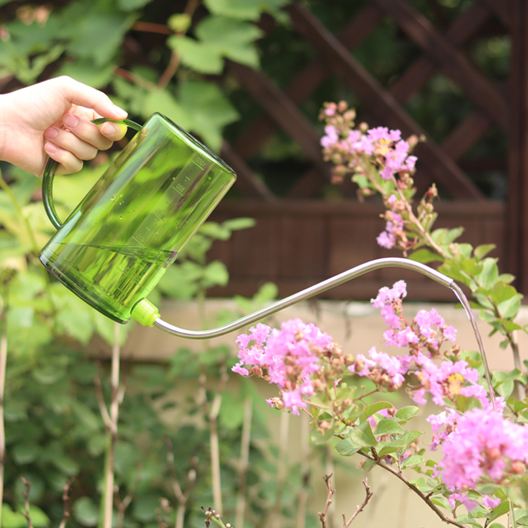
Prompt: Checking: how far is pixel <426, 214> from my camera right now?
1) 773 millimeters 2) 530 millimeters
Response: 1

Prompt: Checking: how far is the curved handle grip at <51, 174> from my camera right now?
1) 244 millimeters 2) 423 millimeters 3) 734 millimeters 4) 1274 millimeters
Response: 3

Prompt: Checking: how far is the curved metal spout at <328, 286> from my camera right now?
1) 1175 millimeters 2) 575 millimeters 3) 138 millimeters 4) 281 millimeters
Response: 2

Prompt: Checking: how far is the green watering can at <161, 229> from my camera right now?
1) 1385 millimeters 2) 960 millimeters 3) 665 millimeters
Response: 3

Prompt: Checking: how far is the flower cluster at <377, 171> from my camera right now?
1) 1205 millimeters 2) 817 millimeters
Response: 2

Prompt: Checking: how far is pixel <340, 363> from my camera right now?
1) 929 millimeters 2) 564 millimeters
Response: 2

